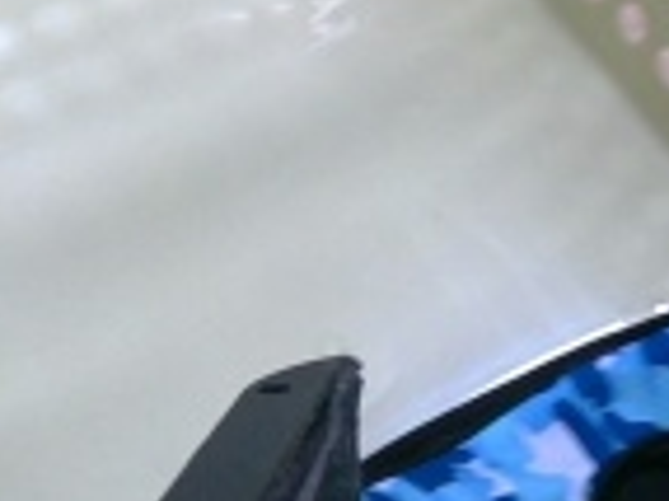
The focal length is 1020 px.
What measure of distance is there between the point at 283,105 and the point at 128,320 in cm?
6.3

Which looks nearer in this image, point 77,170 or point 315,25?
point 77,170

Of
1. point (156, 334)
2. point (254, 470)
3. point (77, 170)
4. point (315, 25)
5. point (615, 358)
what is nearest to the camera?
point (254, 470)

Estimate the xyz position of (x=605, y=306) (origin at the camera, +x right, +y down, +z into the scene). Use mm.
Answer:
(59, 12, 216)

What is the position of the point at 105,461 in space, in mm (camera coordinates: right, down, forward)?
(-42, 40, 202)

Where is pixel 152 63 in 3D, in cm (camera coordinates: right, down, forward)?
(-4.0, -4.2, 25.2)

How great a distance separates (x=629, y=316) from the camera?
0.705 feet

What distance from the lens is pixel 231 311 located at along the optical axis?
0.218 m

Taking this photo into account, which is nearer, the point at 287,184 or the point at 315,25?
the point at 287,184

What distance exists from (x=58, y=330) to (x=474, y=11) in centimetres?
12.6

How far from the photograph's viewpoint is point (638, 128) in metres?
0.241

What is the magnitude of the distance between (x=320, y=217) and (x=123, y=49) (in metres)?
0.064

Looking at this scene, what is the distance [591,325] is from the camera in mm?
214

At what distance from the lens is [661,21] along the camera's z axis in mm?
223

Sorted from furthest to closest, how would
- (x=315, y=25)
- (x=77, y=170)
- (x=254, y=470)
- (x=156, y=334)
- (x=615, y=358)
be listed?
(x=315, y=25)
(x=77, y=170)
(x=156, y=334)
(x=615, y=358)
(x=254, y=470)

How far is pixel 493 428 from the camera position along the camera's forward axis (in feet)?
0.596

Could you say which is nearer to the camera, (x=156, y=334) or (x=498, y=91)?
(x=156, y=334)

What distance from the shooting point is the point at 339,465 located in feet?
0.299

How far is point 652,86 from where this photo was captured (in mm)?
234

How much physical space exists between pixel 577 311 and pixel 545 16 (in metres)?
0.085

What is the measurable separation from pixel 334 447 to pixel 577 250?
14.6cm

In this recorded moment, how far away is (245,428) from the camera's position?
0.086 meters

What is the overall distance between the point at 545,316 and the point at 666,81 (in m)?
0.063
